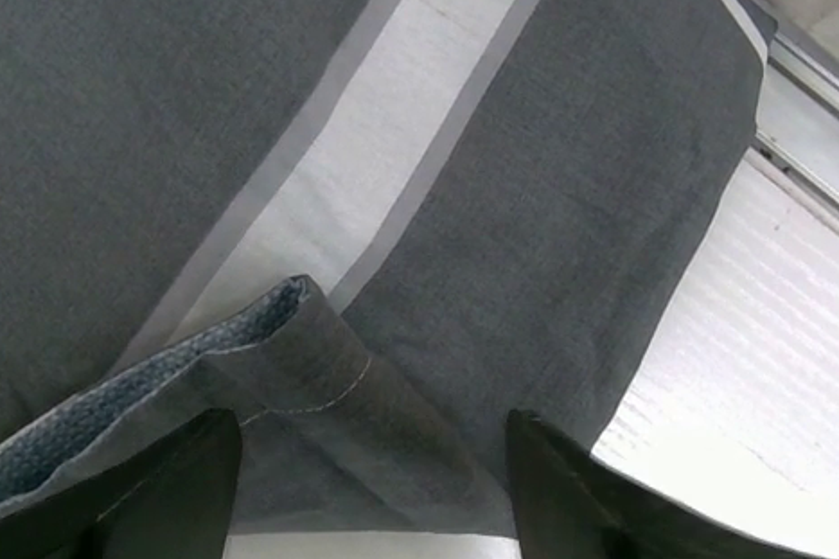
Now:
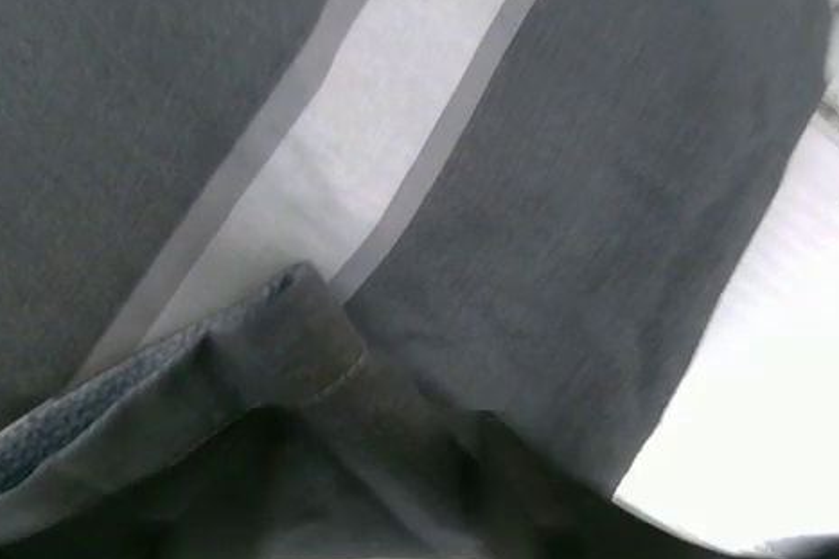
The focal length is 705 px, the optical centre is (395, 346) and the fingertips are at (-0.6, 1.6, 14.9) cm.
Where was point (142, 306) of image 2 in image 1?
[171, 308]
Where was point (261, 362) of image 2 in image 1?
[281, 372]
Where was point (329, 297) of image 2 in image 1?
[332, 308]
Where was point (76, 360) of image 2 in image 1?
[113, 354]
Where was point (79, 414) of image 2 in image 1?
[101, 407]
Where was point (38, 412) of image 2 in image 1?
[65, 406]
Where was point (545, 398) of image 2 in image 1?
[515, 395]
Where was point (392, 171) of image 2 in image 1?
[383, 199]
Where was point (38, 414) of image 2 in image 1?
[65, 407]
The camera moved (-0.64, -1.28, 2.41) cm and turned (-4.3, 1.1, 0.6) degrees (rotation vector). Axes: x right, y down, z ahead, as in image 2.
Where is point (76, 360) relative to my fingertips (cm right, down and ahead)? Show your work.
In image 1: (113, 354)
Lens distortion: small
Corrected for the turn = (113, 354) rotated by (4.3, -1.1, -0.6) degrees = (96, 304)
Shift in y = 304 - 360 = -56 px
Pixels from centre = 304 - 346 = -42 px
Depth = (focal length * move down - pixels from centre * move ahead) / shift = (705 * (-1.28) - (-42) * 2.41) / (-56) = (-902.4 - (-101.22)) / (-56) = -801.18 / (-56) = 14.3 cm
Right of the camera = (x - centre x) * depth / focal length = (76 - 395) * 14.3 / 705 = -6.5 cm
Down from the camera = (y - centre y) * depth / focal length = (360 - 346) * 14.3 / 705 = 0.3 cm
From the fingertips = (right, down, depth) - fingertips = (-6.5, 0.3, 14.3) - (-0.6, 1.6, 14.9) = (-5.9, -1.3, -0.6) cm
If I closed now, would that point be between the fingertips? no
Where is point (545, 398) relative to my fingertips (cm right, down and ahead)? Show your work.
In image 1: (515, 395)
Lens distortion: small
Corrected for the turn = (515, 395) rotated by (4.3, -1.1, -0.6) degrees = (501, 341)
Shift in y = 341 - 398 = -57 px
Pixels from centre = 341 - 346 = -5 px
Depth = (focal length * move down - pixels from centre * move ahead) / shift = (705 * (-1.28) - (-5) * 2.41) / (-57) = (-902.4 - (-12.05)) / (-57) = -890.35 / (-57) = 15.6 cm
Right of the camera = (x - centre x) * depth / focal length = (545 - 395) * 15.6 / 705 = 3.3 cm
Down from the camera = (y - centre y) * depth / focal length = (398 - 346) * 15.6 / 705 = 1.2 cm
From the fingertips = (right, down, depth) - fingertips = (3.3, 1.2, 15.6) - (-0.6, 1.6, 14.9) = (3.9, -0.4, 0.7) cm
If I closed now, would that point be between the fingertips? maybe
